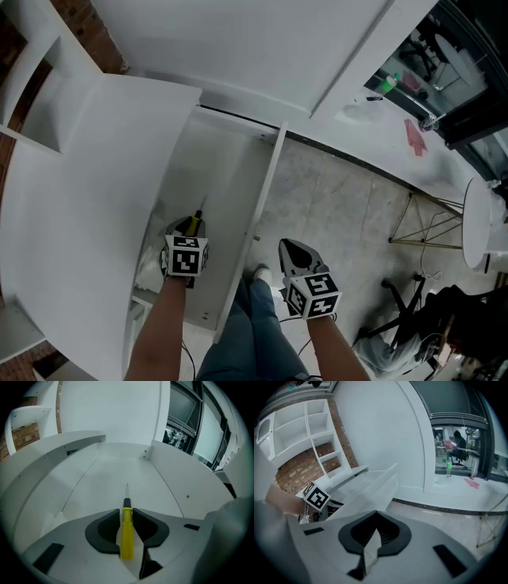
Out of the open white drawer at column 119, row 467 and pixel column 128, row 445, closest to the camera is the open white drawer at column 119, row 467.
Pixel column 123, row 499 is at a depth of 13.0 centimeters.
Compared with pixel column 73, row 509, pixel column 95, row 474 is farther from the lens by 9.2 centimeters.
The difference in camera distance, pixel column 118, row 452 minus pixel column 156, row 468, is 4.5 centimeters.
In this image, the depth of pixel column 98, row 508 is roughly 10.9 centimeters.
The vector from the open white drawer at column 119, row 467 to pixel column 95, row 474 has a length of 9.1 centimeters.
